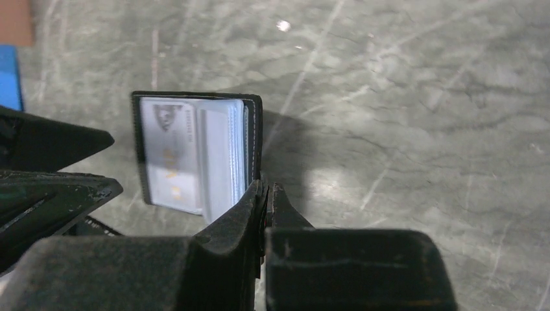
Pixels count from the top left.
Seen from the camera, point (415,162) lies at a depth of 159 millimeters.
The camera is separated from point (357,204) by 179 millimeters.
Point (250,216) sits 96 millimeters from the camera.
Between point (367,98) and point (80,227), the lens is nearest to point (367,98).
